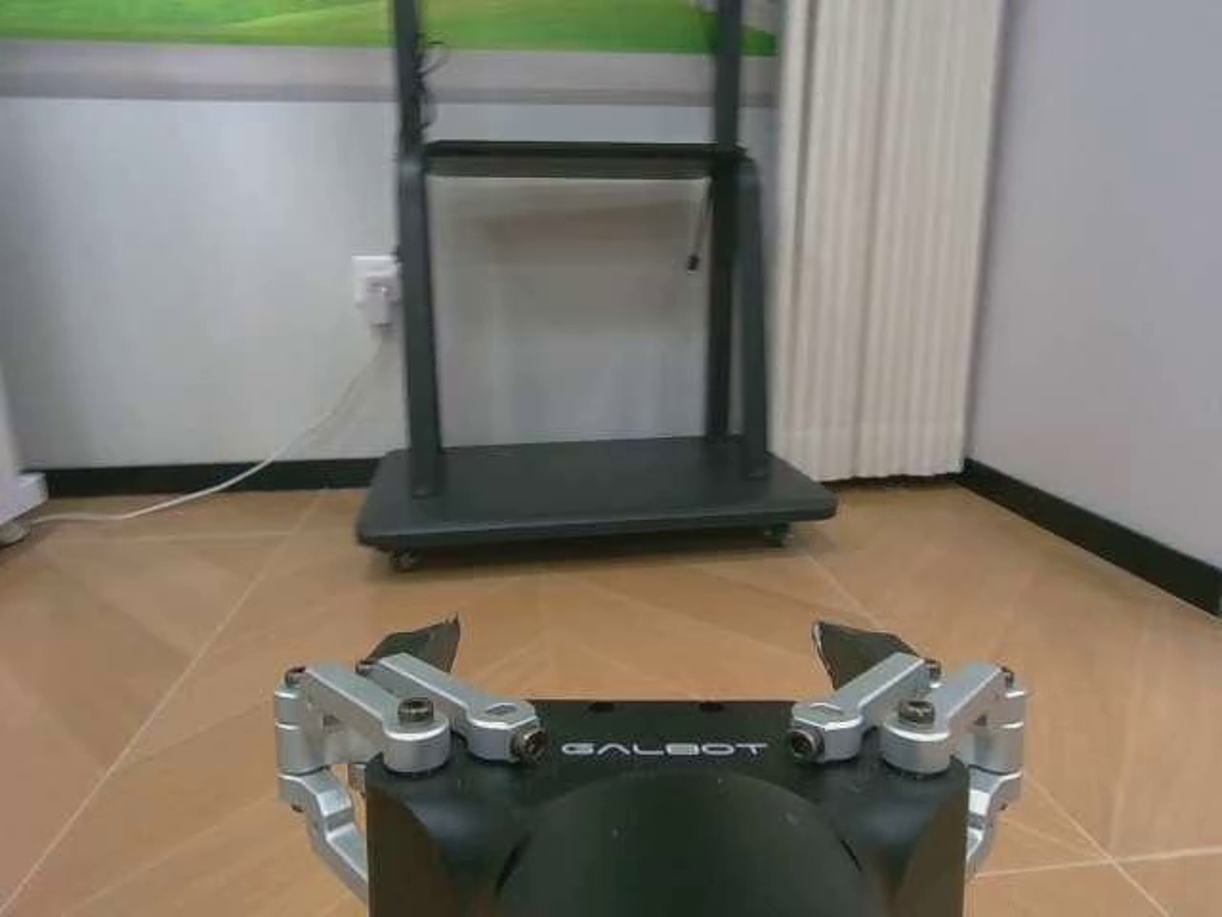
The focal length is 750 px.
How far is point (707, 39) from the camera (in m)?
1.32
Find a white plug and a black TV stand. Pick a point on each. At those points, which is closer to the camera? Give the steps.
White plug: at (375, 272), depth ≈ 134.4 cm
Black TV stand: at (434, 495), depth ≈ 112.4 cm
Compare the depths: 112.4 < 134.4
Closer to the camera: black TV stand
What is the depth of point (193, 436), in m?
1.39
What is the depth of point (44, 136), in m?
1.24
